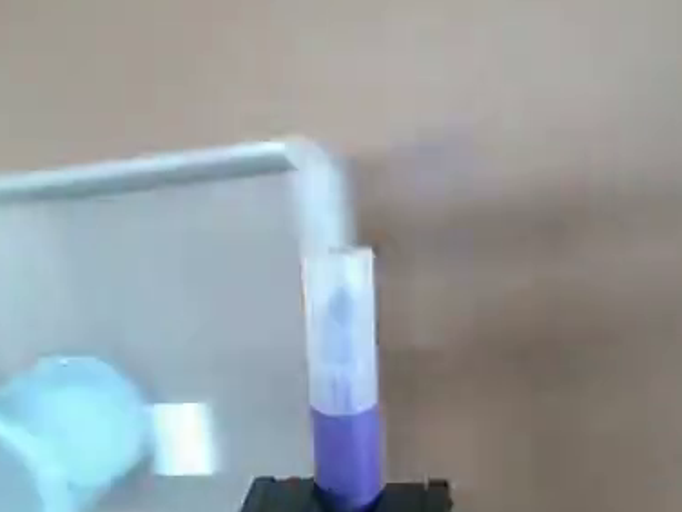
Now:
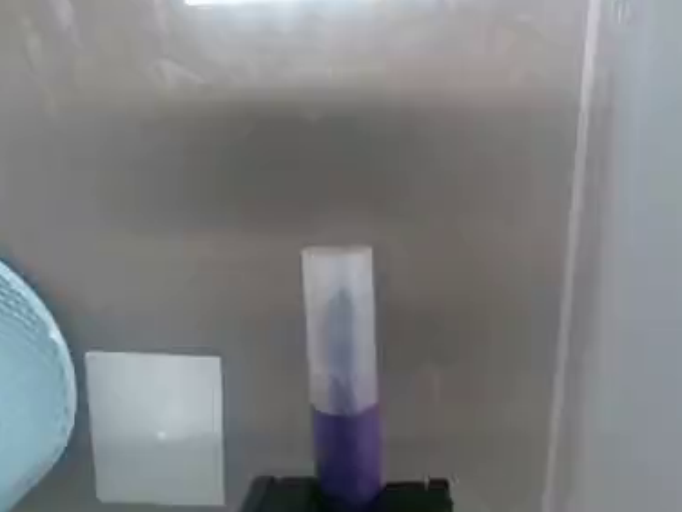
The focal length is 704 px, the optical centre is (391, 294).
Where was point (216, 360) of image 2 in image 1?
[202, 401]
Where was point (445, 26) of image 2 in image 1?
[277, 250]
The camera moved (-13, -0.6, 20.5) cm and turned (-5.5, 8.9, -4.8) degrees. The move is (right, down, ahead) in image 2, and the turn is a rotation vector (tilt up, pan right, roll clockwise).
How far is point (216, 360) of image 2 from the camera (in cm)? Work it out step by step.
Match in image 1: (202, 401)
Lens distortion: small
Corrected for the turn = (202, 401) rotated by (5.5, -8.9, 4.8) degrees = (75, 315)
Shift in x = 75 - 216 = -141 px
Pixels from centre = 75 - 391 = -316 px
Depth = (focal length * move right - pixels from centre * move ahead) / shift = (704 * (-13) - (-316) * 20.5) / (-141) = (-9152 - (-6478)) / (-141) = -2674 / (-141) = 19.0 cm
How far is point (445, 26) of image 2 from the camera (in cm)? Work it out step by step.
Match in image 1: (277, 250)
Lens distortion: small
Corrected for the turn = (277, 250) rotated by (5.5, -8.9, 4.8) degrees = (166, 164)
Shift in x = 166 - 445 = -279 px
Pixels from centre = 166 - 391 = -225 px
Depth = (focal length * move right - pixels from centre * move ahead) / shift = (704 * (-13) - (-225) * 20.5) / (-279) = (-9152 - (-4612.5)) / (-279) = -4539.5 / (-279) = 16.3 cm
